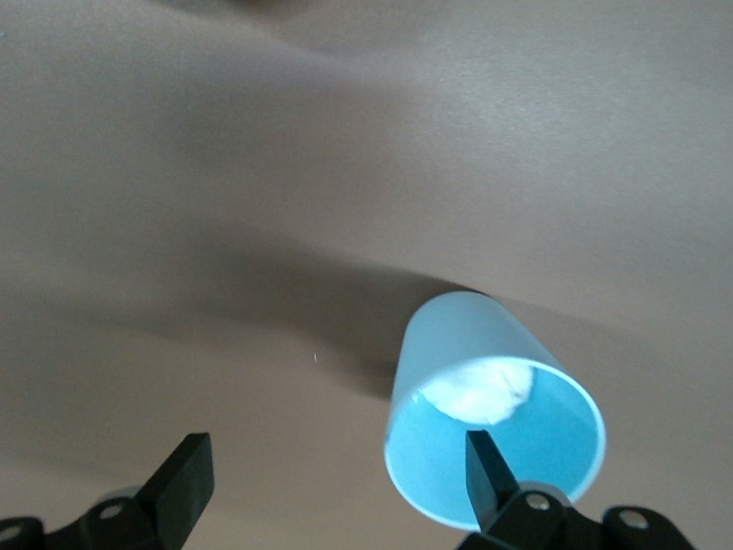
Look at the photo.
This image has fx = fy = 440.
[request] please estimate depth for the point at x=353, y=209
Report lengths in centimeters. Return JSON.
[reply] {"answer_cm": 20.7}
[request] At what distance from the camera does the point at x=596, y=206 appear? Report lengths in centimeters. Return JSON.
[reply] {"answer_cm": 20.2}
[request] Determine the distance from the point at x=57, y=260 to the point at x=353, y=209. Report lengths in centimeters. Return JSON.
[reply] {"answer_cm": 15.4}
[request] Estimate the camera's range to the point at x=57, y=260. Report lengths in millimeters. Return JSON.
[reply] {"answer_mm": 224}
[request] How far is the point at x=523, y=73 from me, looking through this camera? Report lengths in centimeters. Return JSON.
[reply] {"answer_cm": 18.3}
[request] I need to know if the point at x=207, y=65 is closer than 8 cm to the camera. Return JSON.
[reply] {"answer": false}
